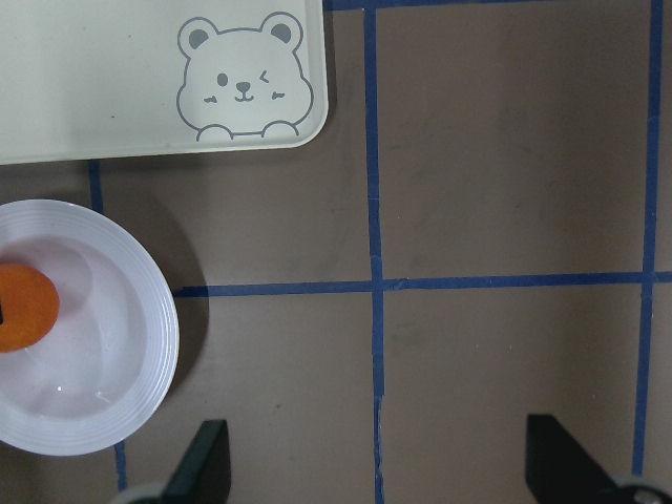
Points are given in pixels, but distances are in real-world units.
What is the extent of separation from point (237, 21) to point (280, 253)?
7.77 inches

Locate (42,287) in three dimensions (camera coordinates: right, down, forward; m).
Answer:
(-0.239, 0.031, 0.386)

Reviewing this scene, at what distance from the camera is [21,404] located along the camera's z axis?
43.0cm

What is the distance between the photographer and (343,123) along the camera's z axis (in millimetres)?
411

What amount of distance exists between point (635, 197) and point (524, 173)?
0.10 m

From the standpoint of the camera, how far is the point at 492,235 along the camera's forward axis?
0.42 meters

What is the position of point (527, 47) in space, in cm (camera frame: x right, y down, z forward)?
(15.3, -16.6, 40.1)

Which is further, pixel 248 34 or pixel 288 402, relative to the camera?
pixel 288 402

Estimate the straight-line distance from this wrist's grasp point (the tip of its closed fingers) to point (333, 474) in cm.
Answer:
32.1

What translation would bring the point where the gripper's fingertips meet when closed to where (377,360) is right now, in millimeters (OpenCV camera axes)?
(20, 40, 273)

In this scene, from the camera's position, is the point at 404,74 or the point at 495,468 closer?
the point at 404,74

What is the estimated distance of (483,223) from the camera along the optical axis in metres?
0.42

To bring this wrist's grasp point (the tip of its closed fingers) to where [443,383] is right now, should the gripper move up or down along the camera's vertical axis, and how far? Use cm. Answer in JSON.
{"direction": "down", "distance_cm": 6.1}

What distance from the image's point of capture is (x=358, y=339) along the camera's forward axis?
0.43 m

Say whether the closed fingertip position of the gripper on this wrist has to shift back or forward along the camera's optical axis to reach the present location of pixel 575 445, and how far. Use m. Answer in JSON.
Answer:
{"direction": "back", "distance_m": 0.035}

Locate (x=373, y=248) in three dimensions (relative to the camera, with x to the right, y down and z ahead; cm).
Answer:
(2.7, 0.0, 42.2)

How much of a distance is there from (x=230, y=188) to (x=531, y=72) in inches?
10.69

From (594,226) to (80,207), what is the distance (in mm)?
429

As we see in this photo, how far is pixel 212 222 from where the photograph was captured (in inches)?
16.68

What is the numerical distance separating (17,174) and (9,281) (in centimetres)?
10.6

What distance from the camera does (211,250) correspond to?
0.43 metres

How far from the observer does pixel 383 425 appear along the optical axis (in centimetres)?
43.8

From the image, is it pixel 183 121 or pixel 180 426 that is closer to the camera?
pixel 183 121

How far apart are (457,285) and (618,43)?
24.0cm

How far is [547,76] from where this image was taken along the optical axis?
40.3 cm
